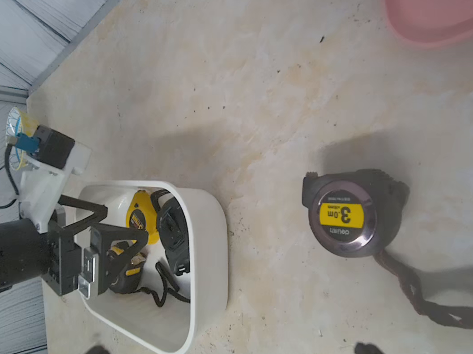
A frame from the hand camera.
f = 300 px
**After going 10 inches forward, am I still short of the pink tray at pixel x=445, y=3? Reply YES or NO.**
NO.

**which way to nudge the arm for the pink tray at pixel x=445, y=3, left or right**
Right.

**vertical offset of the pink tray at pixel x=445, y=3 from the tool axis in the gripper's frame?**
Up by 3.8 inches.

